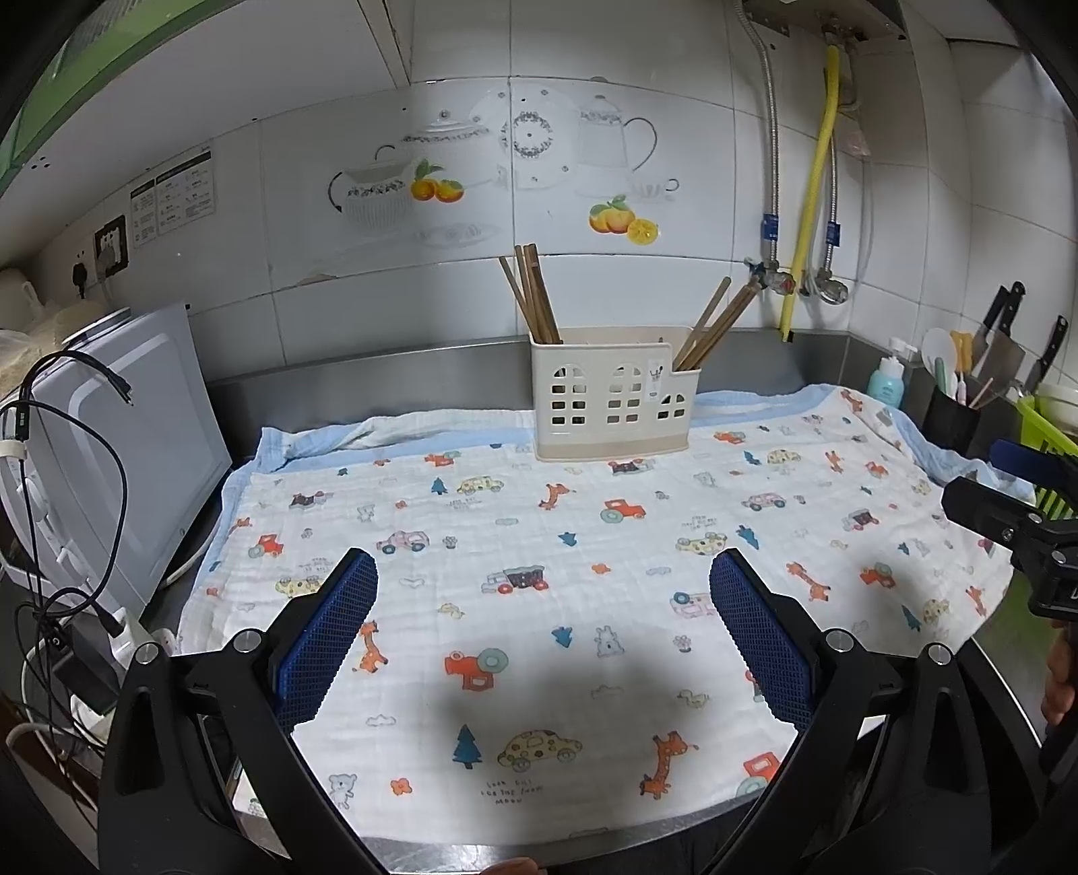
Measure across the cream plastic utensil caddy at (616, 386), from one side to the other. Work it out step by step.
Real size ≈ 15.4 cm
Opposite edges: (614, 327), (619, 457)
Size in pixels = √((619 − 614)² + (457 − 327)²) = 130 px
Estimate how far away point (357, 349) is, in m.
0.513
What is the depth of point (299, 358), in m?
0.497
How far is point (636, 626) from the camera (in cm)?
28.8
